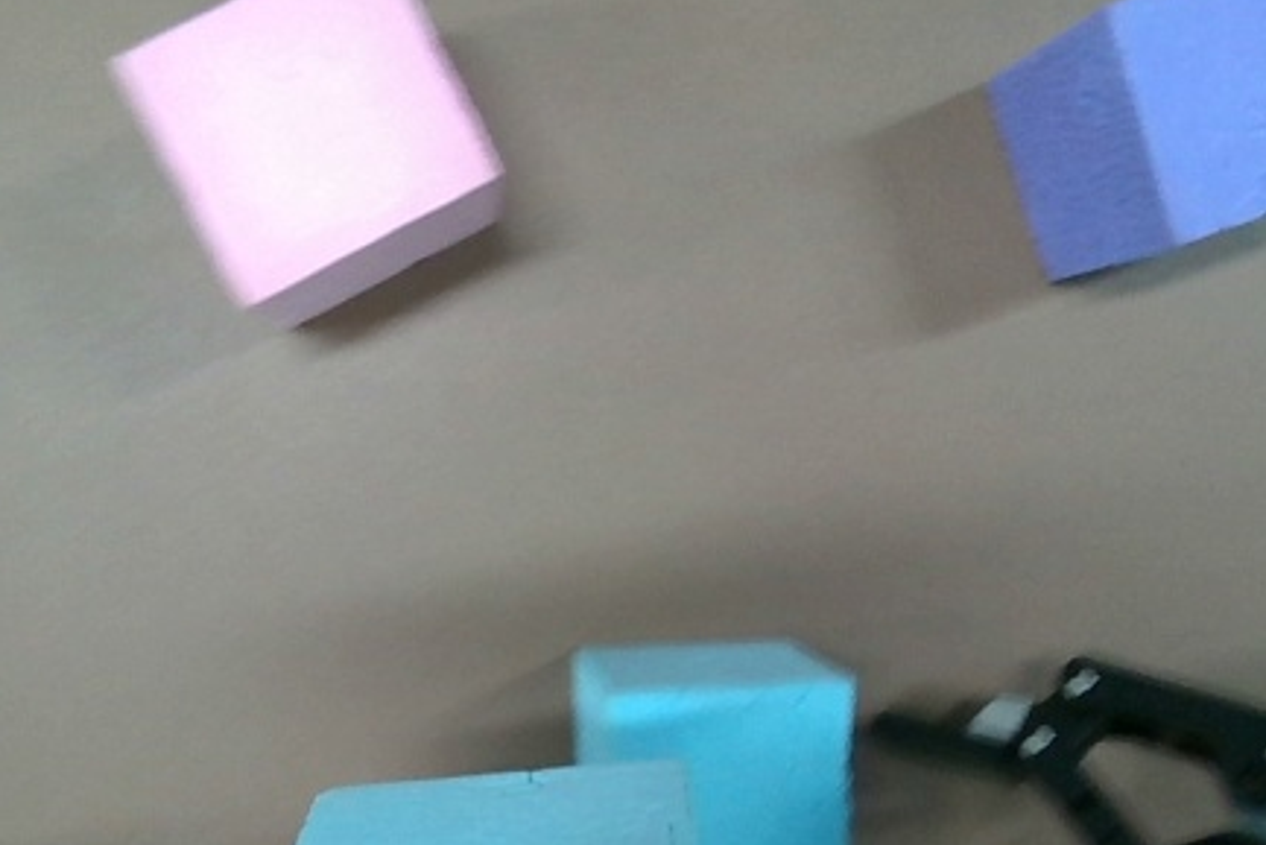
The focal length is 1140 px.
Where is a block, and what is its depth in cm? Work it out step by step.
Location: (314, 133)
Edges: (182, 203), (450, 66)
Size in pixels = √((450 - 182)² + (203 - 66)²) = 301 px
Real size ≈ 6.4 cm
Depth = focal length × real size / size in pixels = 1140 × 6.4 / 301 = 24.2 cm
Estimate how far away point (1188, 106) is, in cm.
26.2
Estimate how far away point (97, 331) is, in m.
0.299
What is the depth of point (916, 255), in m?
0.318
